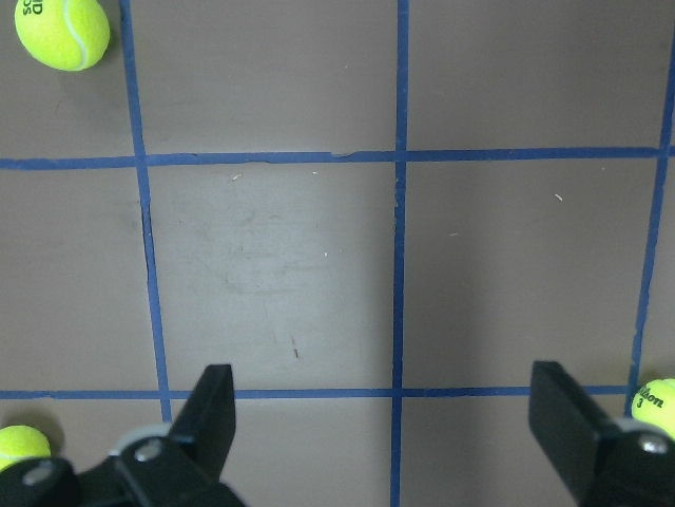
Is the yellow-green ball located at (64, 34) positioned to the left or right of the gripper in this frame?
left
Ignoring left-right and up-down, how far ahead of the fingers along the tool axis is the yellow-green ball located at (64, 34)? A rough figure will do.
roughly 251 millimeters
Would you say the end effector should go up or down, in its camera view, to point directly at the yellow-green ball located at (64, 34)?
up
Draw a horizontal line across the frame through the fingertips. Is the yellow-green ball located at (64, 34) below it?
no
